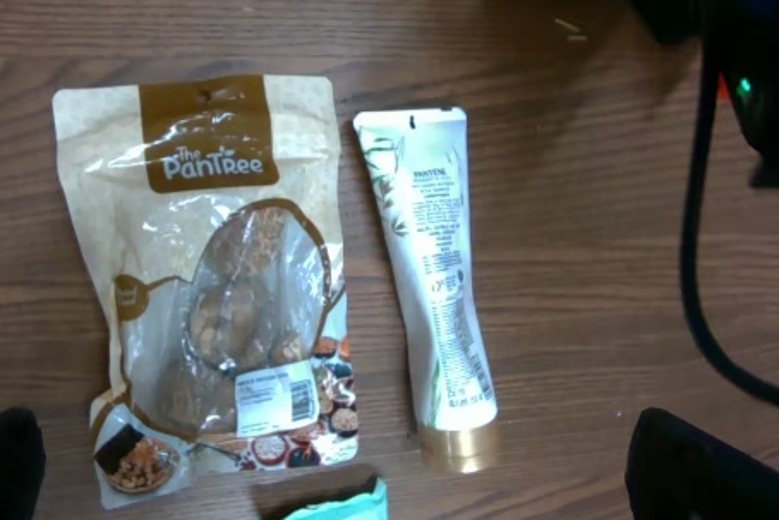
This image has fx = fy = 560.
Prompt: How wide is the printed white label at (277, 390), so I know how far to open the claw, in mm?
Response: Somewhere near 46 mm.

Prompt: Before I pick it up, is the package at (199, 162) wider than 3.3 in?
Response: yep

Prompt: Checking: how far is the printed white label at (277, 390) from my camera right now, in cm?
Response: The depth is 31.5 cm.

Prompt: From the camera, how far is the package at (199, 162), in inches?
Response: That's 11.7 in.

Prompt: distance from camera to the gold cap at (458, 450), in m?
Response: 0.311 m or so.

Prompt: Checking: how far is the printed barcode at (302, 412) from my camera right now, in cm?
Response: About 32.0 cm from the camera.

